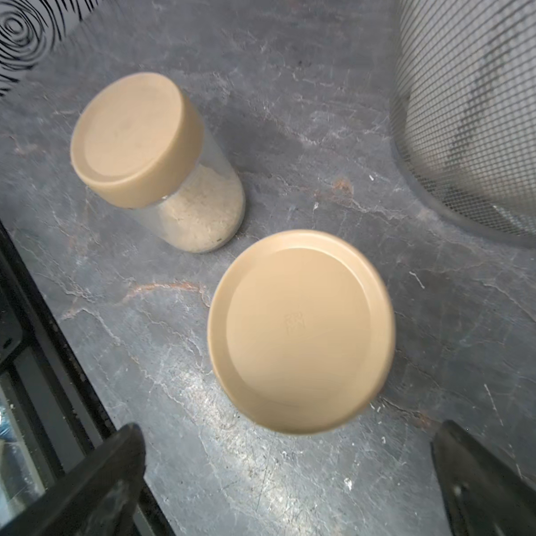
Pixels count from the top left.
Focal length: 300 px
Do I correct left or right to get aligned with the tan lid located at column 136, row 144? Reply in plain English.
Left, no doubt.
How far forward, along the gripper's axis, is the tan lid located at column 136, row 144 from the tips of the jaws? Reply in plain English.
About 5.1 inches, forward only.
Determine, in the wrist camera frame, whether the TCP must shift up or down to point straight at the tan lid located at column 136, row 144. Reply in plain English.
Nudge it up.
